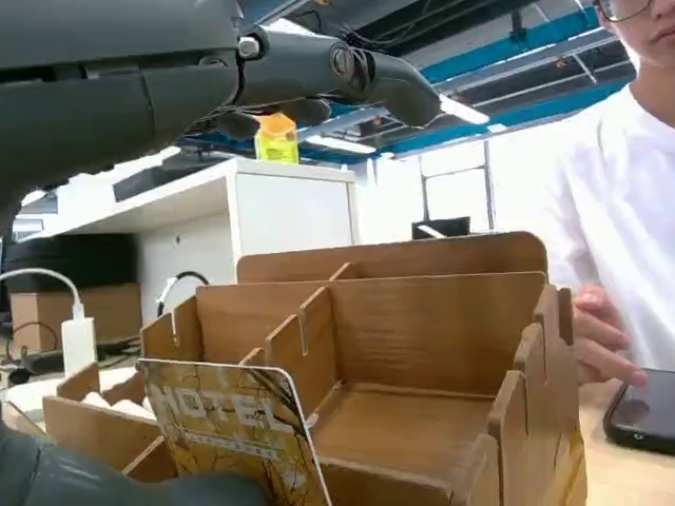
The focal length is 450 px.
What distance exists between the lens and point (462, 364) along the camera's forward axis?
200mm

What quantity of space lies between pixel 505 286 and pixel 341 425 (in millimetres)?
92

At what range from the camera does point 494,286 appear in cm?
18.6

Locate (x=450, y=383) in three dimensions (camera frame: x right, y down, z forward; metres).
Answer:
(0.050, 0.058, 0.204)

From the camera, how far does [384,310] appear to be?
21.2cm

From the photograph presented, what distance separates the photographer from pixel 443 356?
203mm

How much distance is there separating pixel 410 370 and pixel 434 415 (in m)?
0.02

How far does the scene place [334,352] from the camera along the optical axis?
228 millimetres

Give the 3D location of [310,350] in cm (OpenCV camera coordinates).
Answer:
(-1.3, 4.6, 21.2)

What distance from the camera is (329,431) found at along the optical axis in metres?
0.20

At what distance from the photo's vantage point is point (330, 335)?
225mm

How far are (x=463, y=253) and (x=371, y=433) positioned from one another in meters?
0.09

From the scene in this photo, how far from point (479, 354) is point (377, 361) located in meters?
0.05

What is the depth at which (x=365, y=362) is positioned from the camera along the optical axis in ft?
0.73

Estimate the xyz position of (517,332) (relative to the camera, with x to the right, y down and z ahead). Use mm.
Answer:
(72, 32, 186)

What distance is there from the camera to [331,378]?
0.23 m
